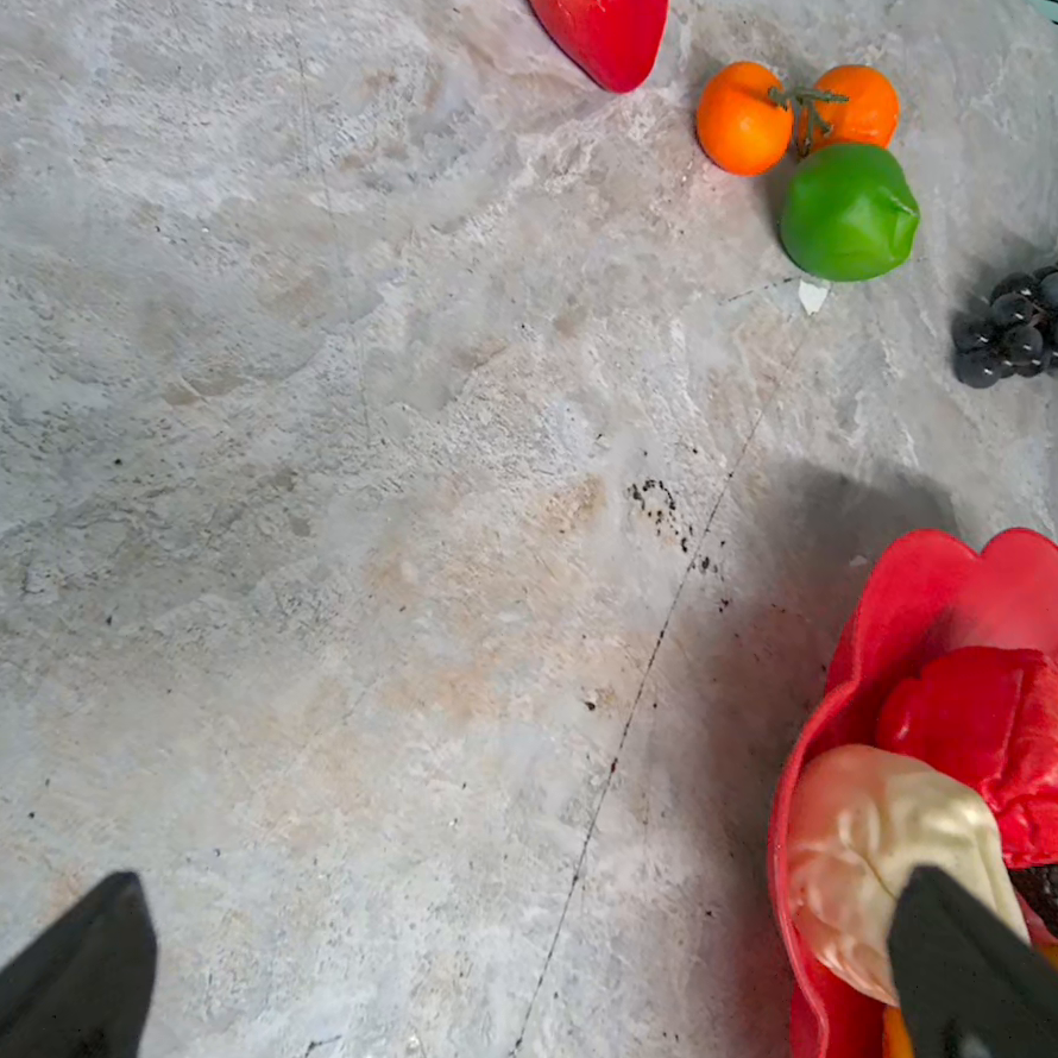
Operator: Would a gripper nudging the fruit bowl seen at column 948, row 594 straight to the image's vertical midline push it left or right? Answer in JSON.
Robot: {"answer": "left"}
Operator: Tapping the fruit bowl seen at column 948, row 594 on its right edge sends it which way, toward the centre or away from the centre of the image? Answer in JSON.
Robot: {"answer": "toward the centre"}
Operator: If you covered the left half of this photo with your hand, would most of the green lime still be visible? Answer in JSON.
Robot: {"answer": "yes"}
